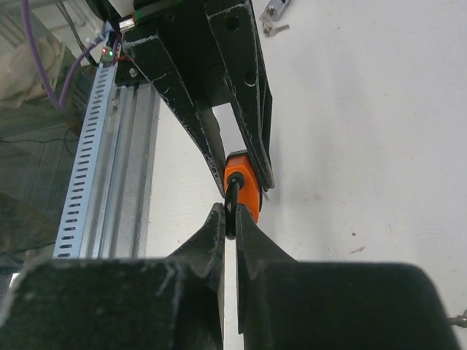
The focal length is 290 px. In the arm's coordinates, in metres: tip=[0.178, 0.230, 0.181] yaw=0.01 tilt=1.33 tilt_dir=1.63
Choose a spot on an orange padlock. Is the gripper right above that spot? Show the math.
Orange padlock: pixel (246, 184)
Going straight down, the gripper lands at: (263, 260)
Gap right in the picture ≈ 0.005 m (measured parallel to the ground, though from here the point appears left of the landing spot)
Gap up in the picture ≈ 0.024 m
Picture right, in the arm's axes = (cos(yaw), sin(yaw)) = (cos(0.01), sin(0.01)) = (1.000, 0.010)
Picture up, in the arm's axes = (-sin(yaw), cos(yaw)) = (-0.010, 1.000)
Move = gap right × picture right + gap up × picture up = 0.005 × (1.000, 0.010) + 0.024 × (-0.010, 1.000) = (0.005, 0.024) m
New position = tip + move = (0.178, 0.230) + (0.005, 0.024) = (0.183, 0.254) m
Distance to move = √(0.005² + 0.024²) = 0.025 m
Lined up (within 0.02 m)? 0.025 ≥ 0.02, so no
